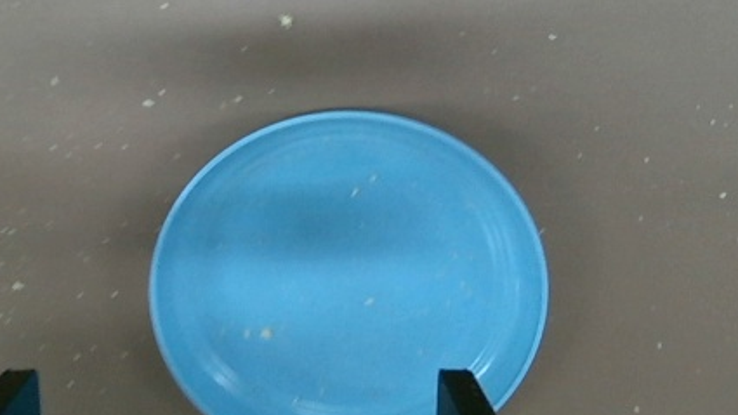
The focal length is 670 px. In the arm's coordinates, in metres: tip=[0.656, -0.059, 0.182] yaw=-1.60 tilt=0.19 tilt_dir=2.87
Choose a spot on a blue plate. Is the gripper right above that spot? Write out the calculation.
Blue plate: at (348, 287)
Going straight down, the gripper lands at: (278, 159)
Offset right in the image ≈ 0.034 m
Offset up in the image ≈ -0.073 m
Image right, in the arm's axes = (cos(yaw), sin(yaw)) = (cos(-1.60), sin(-1.60)) = (-0.029, -1.000)
Image up, in the arm's axes = (-sin(yaw), cos(yaw)) = (1.000, -0.029)
Move = offset right · image right + offset up · image up = 0.034 · (-0.029, -1.000) + (-0.073) · (1.000, -0.029) = (-0.074, -0.032) m
Target = tip + move = (0.656, -0.059) + (-0.074, -0.032) = (0.582, -0.091) m
Distance to move = √((-0.074)² + (-0.032)²) = 0.081 m
Lined up (within 0.02 m)? 0.081 ≥ 0.02, so no
